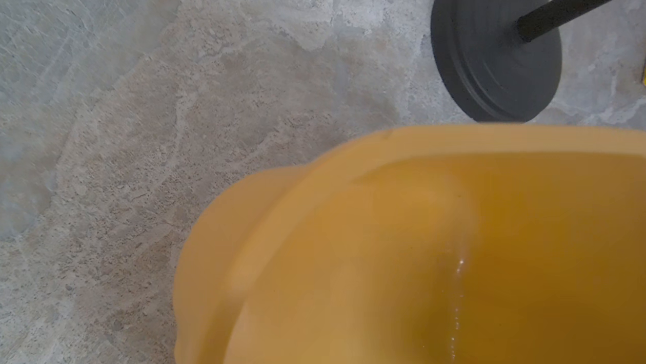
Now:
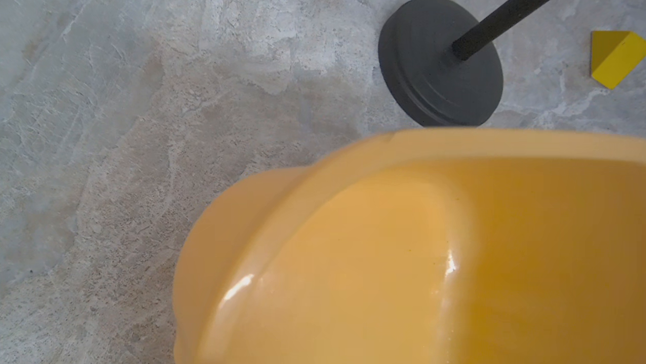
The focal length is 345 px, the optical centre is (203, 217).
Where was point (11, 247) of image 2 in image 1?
out of view
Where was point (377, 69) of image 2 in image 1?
[427, 37]
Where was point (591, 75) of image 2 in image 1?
[643, 80]
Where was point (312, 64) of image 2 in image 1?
[356, 20]
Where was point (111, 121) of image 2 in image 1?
[109, 55]
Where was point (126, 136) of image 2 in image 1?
[127, 77]
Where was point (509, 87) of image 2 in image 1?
[562, 81]
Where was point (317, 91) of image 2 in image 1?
[358, 55]
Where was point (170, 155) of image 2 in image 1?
[178, 108]
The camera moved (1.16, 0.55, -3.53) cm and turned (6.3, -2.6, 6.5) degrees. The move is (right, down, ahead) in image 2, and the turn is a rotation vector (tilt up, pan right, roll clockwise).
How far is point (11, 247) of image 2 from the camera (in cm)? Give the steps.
Same point in image 1: out of view, so can't triangulate
Depth by eye ≈ 18.3 cm
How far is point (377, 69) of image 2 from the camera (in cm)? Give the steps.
Same point in image 1: (427, 37)
Lens distortion: small, but non-square pixels can throw off triangulation
Depth by eye ≈ 27.2 cm
